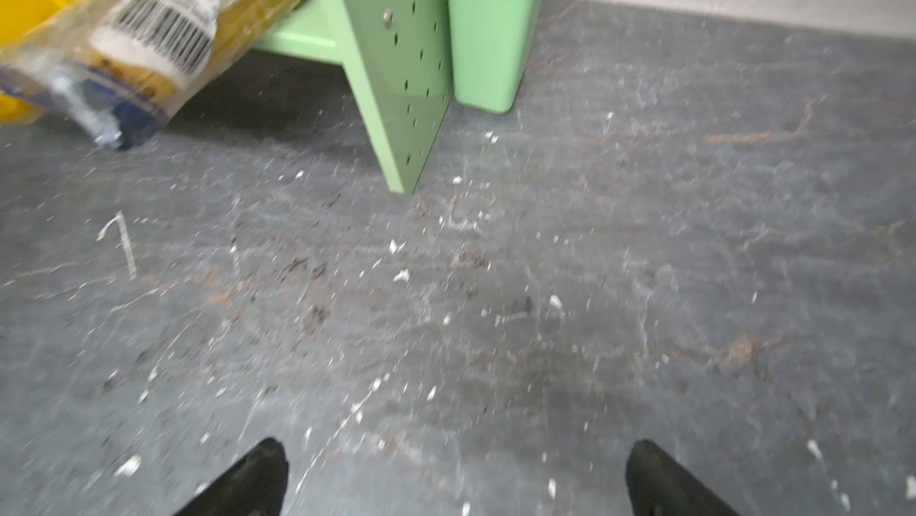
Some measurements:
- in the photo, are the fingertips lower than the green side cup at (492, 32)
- Yes.
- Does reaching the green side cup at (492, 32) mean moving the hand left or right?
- Right for the green side cup at (492, 32).
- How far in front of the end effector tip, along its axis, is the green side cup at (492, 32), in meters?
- 0.226 meters or so.
